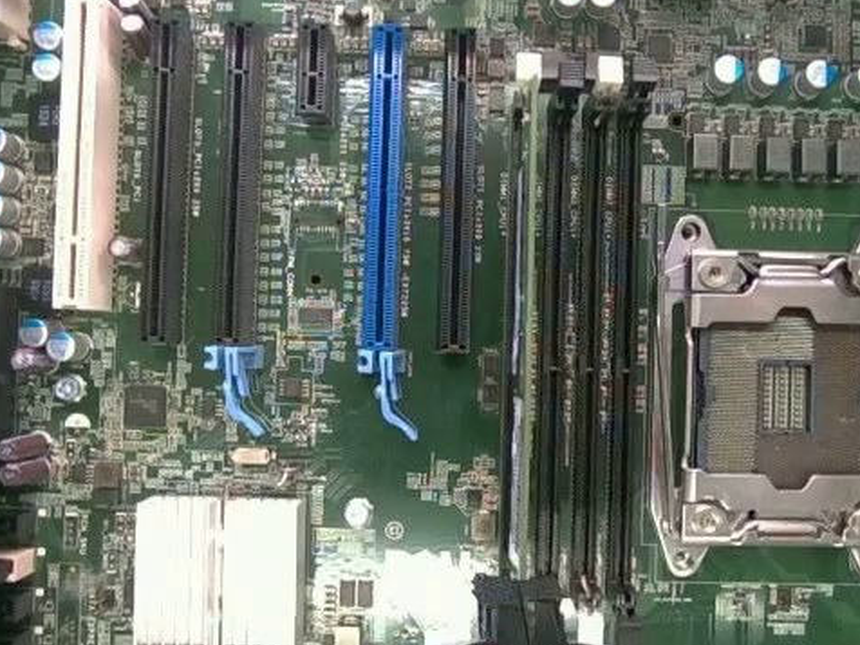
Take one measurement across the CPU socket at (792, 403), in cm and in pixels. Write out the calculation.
Physical size ≈ 8.4 cm
Endpoints: (792, 544), (794, 251)
Size in pixels = sqrt((794 - 792)^2 + (544 - 251)^2) = 293 px
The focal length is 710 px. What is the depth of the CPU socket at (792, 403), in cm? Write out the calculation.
Distance from the camera = focal length * physical size / size in pixels = 710 * 8.4 / 293 = 20.4 cm
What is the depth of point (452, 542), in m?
0.205
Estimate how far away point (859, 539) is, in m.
0.201
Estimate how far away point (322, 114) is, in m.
0.200
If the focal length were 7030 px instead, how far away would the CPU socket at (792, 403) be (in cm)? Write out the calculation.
Distance from the camera = focal length * physical size / size in pixels = 7030 * 8.4 / 293 = 201.5 cm
